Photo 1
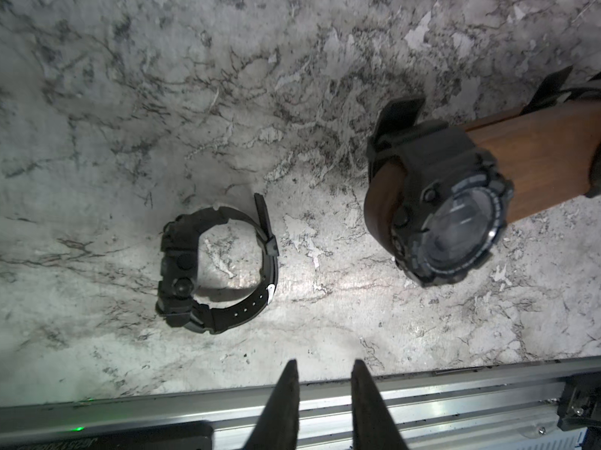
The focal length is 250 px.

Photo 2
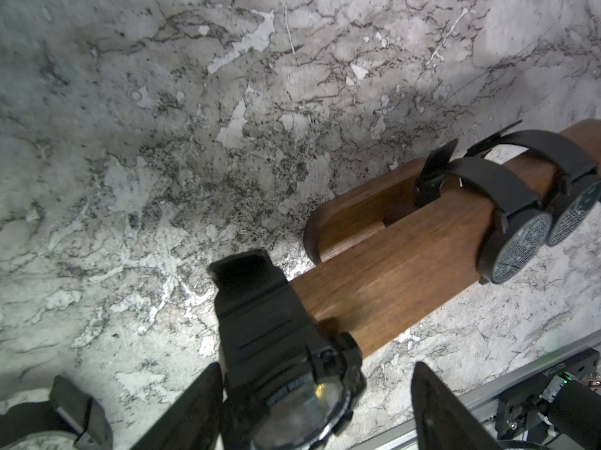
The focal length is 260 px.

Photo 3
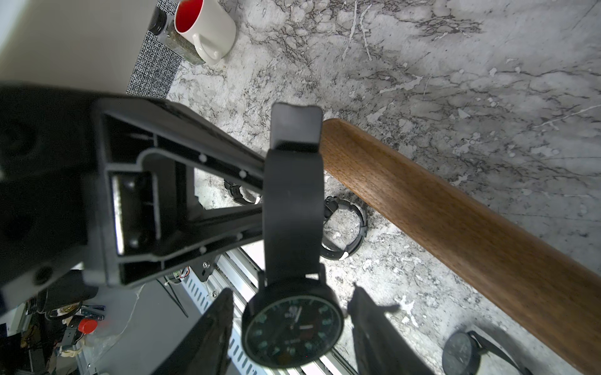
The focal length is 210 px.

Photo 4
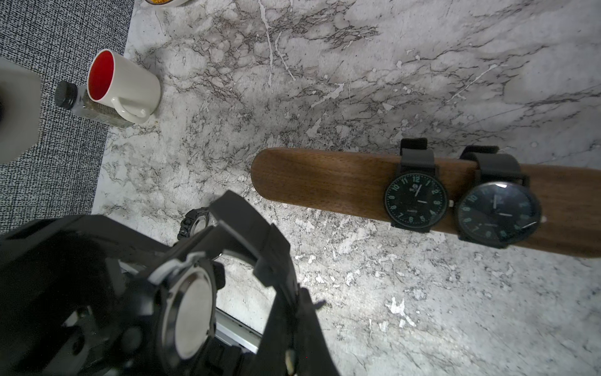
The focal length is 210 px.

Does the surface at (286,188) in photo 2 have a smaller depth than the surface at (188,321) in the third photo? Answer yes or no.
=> Yes.
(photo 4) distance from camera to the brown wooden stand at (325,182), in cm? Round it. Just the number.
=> 18
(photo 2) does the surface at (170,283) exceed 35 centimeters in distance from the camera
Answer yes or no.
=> No.
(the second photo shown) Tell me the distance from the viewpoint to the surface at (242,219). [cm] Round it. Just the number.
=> 17
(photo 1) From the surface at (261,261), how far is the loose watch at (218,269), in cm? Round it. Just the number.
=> 3
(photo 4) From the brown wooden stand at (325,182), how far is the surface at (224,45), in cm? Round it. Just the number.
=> 32
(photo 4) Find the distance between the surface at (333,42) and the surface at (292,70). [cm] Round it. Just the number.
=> 6
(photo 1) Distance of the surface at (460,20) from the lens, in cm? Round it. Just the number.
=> 18
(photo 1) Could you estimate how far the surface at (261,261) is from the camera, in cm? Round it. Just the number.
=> 19
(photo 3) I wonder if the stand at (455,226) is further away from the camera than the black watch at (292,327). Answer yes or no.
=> Yes.
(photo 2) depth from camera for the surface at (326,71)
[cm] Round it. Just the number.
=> 16
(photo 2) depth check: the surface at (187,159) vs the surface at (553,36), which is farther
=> surface at (553,36)
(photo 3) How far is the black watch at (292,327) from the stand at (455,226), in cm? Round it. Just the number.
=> 14
